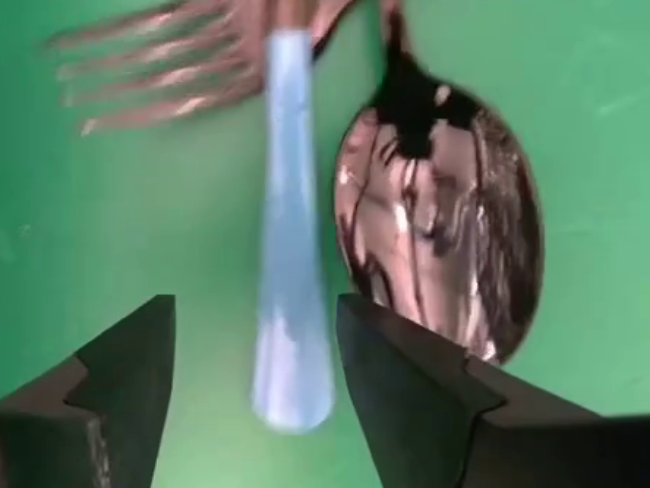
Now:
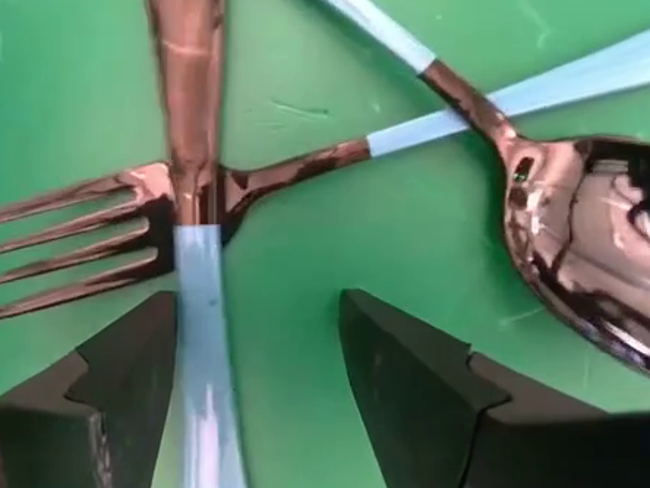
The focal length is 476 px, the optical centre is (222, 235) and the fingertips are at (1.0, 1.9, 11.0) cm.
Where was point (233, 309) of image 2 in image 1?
[323, 118]
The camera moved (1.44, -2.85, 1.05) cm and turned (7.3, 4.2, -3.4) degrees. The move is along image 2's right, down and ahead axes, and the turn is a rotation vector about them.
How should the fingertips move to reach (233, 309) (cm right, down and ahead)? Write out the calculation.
In image 1: (323, 118)
Lens distortion: small
With the camera's turn undone = (323, 118) rotated by (-7.3, -4.2, 3.4) degrees = (290, 187)
Parallax in y = 187 − 309 = -122 px
Pixels from centre = 187 − 235 = -48 px
Depth = (focal length × move down − pixels from centre × move ahead) ÷ parallax = (476 × (-2.85) − (-48) × 1.05) ÷ (-122) = (-1356.6 − (-50.4)) ÷ (-122) = -1306.2 ÷ (-122) = 10.7 cm
Right of the camera = (x − centre x) × depth ÷ focal length = (233 − 222) × 10.7 ÷ 476 = 0.2 cm
Down from the camera = (y − centre y) × depth ÷ focal length = (309 − 235) × 10.7 ÷ 476 = 1.7 cm
Offset = (right, down, depth) − fingertips = (0.2, 1.7, 10.7) − (1.0, 1.9, 11.0) = (-0.8, -0.2, -0.3) cm
Between the fingers? yes
